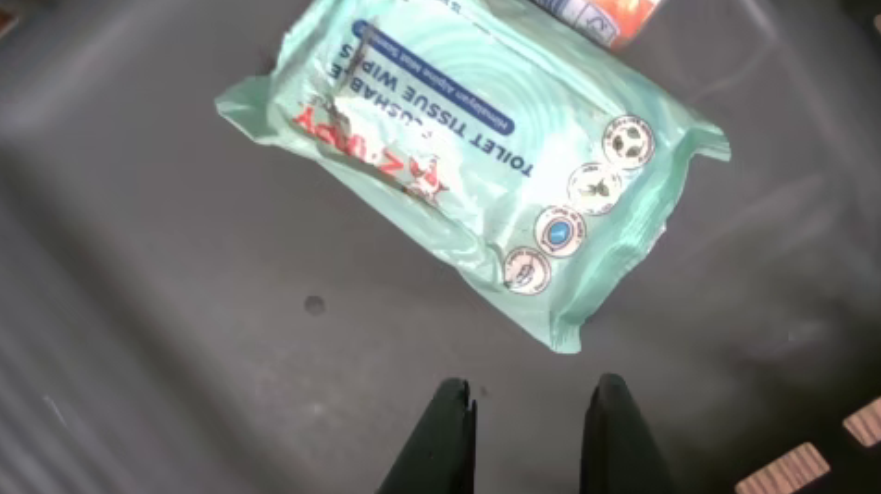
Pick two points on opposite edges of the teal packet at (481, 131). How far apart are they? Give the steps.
Real span: about 11.0 cm
Opposite edges: (309, 9), (649, 250)
Span in pixels = sqrt((649 - 309)^2 + (250 - 9)^2) = 417 px
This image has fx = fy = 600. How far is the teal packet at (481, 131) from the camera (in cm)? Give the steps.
Depth = focal length * real span / span in pixels = 600 * 11.0 / 417 = 15.8 cm
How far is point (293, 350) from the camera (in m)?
0.196
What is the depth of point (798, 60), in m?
0.170
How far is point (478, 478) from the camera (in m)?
0.201
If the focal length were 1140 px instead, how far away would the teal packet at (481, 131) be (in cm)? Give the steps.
Depth = focal length * real span / span in pixels = 1140 * 11.0 / 417 = 30.1 cm
